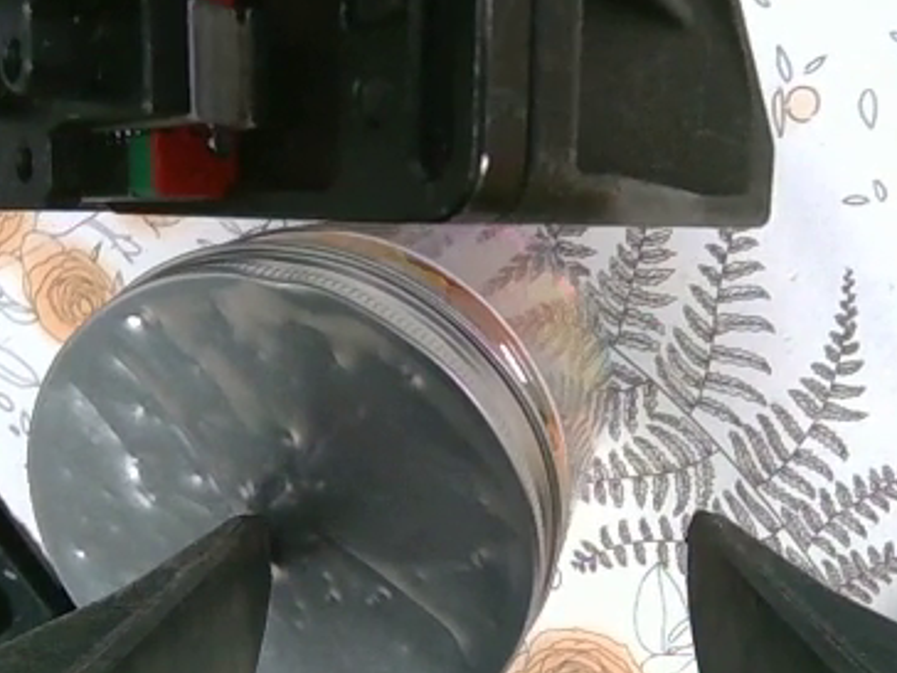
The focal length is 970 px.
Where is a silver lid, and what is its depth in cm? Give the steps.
Pixel: (301, 393)
Endpoints: (85, 326), (516, 647)
Size in pixels = sqrt((516 - 85)^2 + (647 - 326)^2) = 537 px
Real size ≈ 8.0 cm
Depth = focal length * real size / size in pixels = 970 * 8.0 / 537 = 14.5 cm
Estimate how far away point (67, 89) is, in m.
0.072
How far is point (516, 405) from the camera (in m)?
0.144
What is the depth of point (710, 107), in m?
0.118
